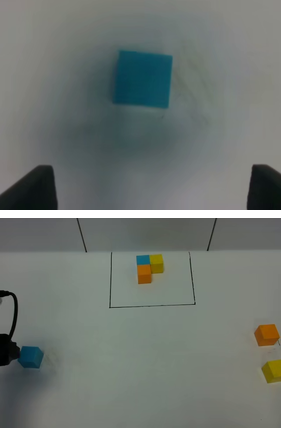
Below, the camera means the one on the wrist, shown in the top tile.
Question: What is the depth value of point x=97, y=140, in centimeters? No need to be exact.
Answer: 22 cm

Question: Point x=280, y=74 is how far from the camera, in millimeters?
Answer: 234 mm

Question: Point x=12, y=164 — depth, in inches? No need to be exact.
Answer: 9 in

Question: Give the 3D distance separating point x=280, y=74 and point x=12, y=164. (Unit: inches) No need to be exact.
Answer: 10 in

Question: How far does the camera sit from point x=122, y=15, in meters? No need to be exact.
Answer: 0.22 m

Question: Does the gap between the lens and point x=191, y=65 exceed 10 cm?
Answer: yes

